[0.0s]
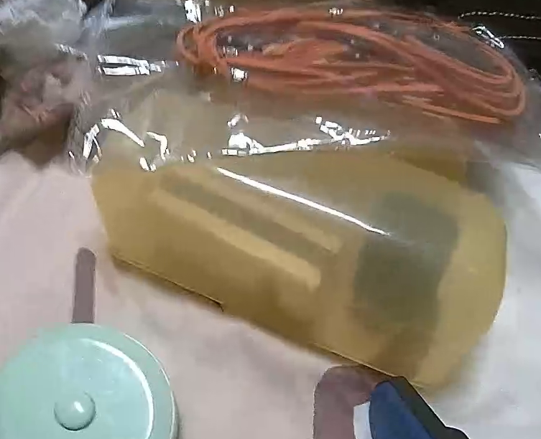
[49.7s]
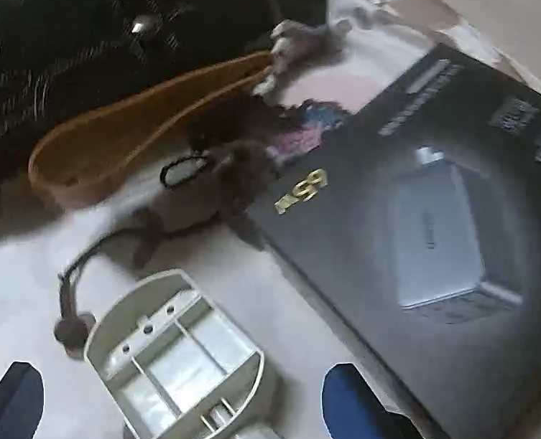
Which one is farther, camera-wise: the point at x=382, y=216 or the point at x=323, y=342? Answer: The point at x=323, y=342.
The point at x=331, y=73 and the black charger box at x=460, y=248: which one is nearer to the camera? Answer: The black charger box at x=460, y=248.
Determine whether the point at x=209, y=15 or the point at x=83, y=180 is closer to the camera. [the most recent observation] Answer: The point at x=83, y=180.
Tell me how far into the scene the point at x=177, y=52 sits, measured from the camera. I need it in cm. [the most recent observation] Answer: 19.6 centimetres.
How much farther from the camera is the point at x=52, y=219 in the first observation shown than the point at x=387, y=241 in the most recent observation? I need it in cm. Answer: 2.5 centimetres.
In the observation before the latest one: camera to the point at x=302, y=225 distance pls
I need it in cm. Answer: 11.5 centimetres.
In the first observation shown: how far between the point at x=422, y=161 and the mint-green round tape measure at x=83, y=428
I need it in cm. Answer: 11.9 centimetres.
